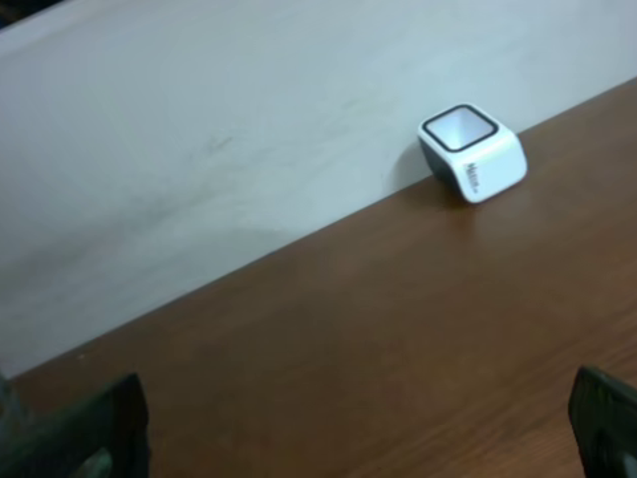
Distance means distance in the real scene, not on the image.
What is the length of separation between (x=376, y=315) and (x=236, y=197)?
0.29m

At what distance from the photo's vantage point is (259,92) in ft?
1.86

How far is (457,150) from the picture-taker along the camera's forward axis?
1.663ft

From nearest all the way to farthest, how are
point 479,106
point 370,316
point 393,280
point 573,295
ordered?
point 573,295 < point 370,316 < point 393,280 < point 479,106

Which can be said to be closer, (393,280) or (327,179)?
(393,280)

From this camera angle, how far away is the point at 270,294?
0.55 meters

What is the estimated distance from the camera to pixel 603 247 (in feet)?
1.17

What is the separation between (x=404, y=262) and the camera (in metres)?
0.48

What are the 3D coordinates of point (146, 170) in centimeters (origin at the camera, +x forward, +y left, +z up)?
(59.2, 22.5, 9.0)

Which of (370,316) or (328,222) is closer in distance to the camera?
(370,316)

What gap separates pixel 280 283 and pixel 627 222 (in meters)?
0.39

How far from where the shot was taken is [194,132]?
0.58 meters

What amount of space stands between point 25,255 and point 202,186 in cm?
25.7

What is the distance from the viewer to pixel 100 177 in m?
0.59

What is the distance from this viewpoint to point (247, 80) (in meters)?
0.56

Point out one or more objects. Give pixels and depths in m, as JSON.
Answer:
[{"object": "wall", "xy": [201, 133], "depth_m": 0.580}]

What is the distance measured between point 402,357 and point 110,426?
0.30 metres

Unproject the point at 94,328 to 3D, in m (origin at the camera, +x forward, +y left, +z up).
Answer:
(0.679, 0.334, -0.135)
